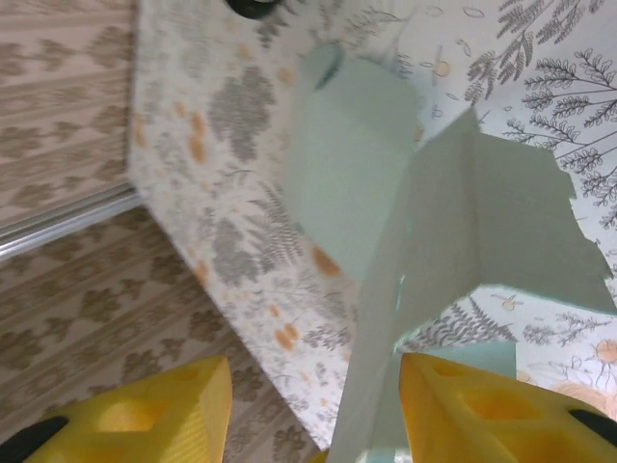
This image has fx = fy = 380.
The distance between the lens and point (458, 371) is 7.9 cm.
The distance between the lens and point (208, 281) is 68.1 cm.
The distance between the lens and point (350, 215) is 35.9 cm.
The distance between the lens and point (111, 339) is 67.6 cm.
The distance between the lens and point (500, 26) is 21.0 cm.
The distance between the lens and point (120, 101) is 58.7 cm.
